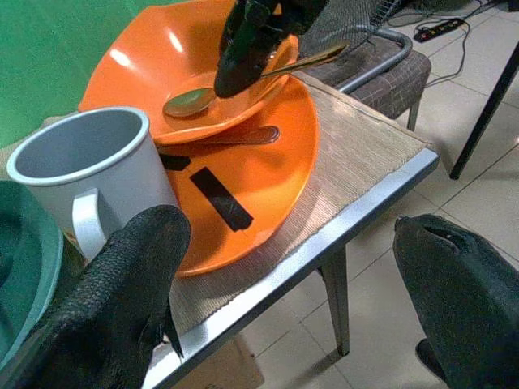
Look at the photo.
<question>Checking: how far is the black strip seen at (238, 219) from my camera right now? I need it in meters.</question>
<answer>0.245</answer>
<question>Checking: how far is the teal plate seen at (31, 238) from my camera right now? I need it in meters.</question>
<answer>0.264</answer>
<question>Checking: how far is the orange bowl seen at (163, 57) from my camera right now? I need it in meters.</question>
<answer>0.336</answer>
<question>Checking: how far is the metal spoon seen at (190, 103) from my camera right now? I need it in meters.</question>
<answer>0.320</answer>
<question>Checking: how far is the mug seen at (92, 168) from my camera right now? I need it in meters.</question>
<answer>0.168</answer>
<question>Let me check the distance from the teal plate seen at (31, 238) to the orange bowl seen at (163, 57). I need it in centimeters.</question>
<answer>20.8</answer>
